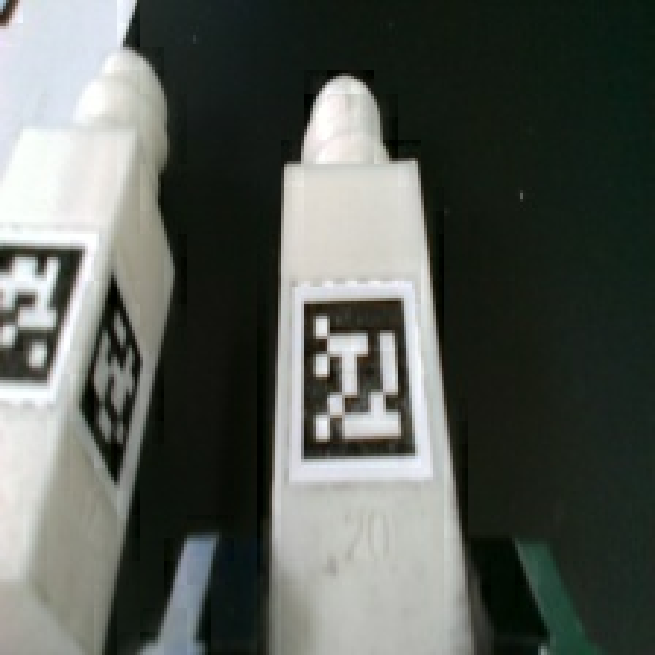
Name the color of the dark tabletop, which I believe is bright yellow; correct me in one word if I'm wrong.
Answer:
Black
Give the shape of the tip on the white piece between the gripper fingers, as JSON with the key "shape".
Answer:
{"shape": "rounded"}
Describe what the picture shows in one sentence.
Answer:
Two white pieces with rounded tips and black-and-white square markers are seen over a dark surface, one of them between the fingers of a gripper.
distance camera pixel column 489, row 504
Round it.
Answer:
The camera is 11 centimetres from pixel column 489, row 504.
